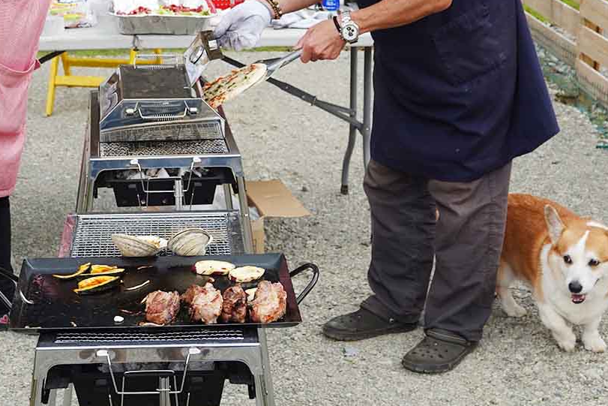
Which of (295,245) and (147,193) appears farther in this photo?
(295,245)

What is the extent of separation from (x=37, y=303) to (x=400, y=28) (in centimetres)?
173

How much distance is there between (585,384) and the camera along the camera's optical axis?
12.4 feet

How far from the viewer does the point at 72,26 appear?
14.9 ft

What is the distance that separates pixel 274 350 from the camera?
408 centimetres

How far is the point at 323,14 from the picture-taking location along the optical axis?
4870 millimetres

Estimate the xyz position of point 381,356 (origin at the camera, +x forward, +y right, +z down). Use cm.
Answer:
(402, 33, 65)

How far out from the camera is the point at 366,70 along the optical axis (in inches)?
207

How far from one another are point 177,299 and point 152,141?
1.21 m

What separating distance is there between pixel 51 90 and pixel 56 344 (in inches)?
213

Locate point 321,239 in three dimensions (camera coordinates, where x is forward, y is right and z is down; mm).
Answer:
(5214, 94, 200)

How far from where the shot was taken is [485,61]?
3476mm

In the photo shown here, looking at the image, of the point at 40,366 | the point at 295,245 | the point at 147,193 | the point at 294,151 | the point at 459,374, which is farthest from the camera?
the point at 294,151

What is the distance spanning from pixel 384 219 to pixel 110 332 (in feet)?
6.41

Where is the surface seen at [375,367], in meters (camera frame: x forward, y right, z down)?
(3.94, 0.29, 0.68)

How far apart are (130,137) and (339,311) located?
1499mm

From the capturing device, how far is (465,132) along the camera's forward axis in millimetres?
3564

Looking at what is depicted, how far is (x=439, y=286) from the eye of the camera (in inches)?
155

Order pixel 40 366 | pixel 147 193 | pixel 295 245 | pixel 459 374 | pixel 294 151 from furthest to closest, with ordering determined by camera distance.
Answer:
1. pixel 294 151
2. pixel 295 245
3. pixel 459 374
4. pixel 147 193
5. pixel 40 366

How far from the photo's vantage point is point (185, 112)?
3.42 meters

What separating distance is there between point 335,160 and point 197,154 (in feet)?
10.6

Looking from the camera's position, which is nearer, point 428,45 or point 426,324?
point 428,45

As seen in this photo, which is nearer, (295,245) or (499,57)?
(499,57)
